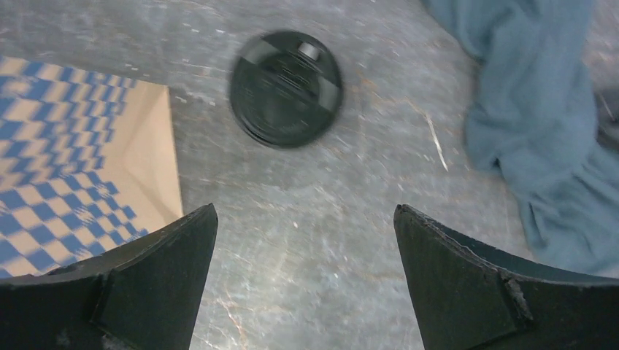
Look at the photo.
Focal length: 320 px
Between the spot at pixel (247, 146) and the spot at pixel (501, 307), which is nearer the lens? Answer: the spot at pixel (501, 307)
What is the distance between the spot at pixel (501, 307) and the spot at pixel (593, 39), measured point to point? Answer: 17 in
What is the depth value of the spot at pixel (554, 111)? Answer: 12 in
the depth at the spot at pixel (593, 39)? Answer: 14 in
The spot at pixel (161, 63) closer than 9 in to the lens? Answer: no
